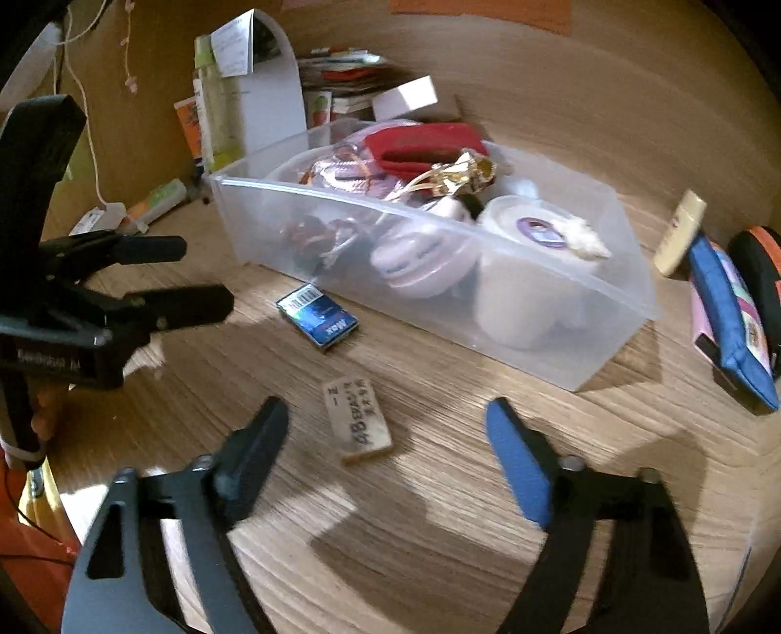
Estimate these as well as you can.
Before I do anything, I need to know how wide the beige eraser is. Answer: Somewhere near 2.3 centimetres.
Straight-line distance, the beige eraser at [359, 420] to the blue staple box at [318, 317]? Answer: About 6.9 centimetres apart.
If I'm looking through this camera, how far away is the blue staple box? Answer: About 17.2 centimetres.
